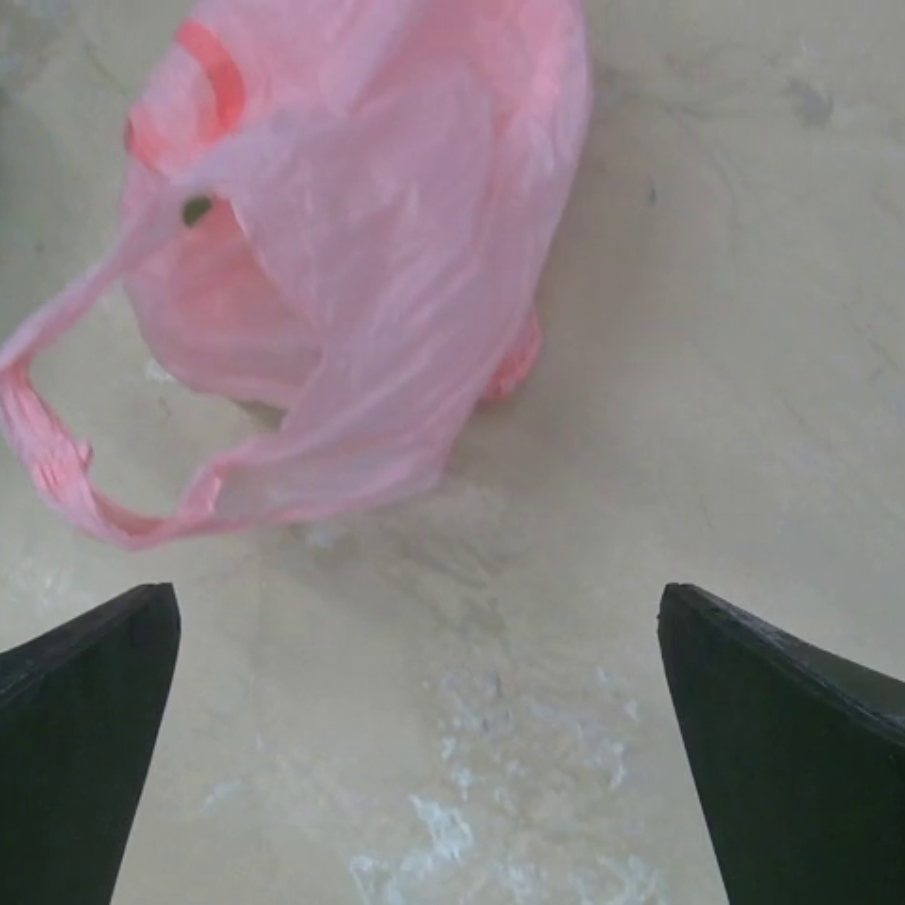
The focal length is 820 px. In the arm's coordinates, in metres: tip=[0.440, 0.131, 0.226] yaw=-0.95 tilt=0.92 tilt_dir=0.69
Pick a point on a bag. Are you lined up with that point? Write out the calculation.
Bag: at (355, 132)
Spot straight below the gripper: (466, 571)
Offset right in the picture ≈ -0.026 m
Offset up in the picture ≈ 0.130 m
Picture right, in the arm's axes = (cos(yaw), sin(yaw)) = (cos(-0.95), sin(-0.95)) = (0.582, -0.813)
Picture up, in the arm's axes = (-sin(yaw), cos(yaw)) = (0.813, 0.582)
Move = offset right * picture right + offset up * picture up = -0.026 * (0.582, -0.813) + 0.130 * (0.813, 0.582) = (0.091, 0.097) m
Target = tip + move = (0.440, 0.131) + (0.091, 0.097) = (0.531, 0.228) m
Length of the move = sqrt(0.091^2 + 0.097^2) = 0.133 m
Lined up (within 0.02 m)? 0.133 >= 0.02, so no
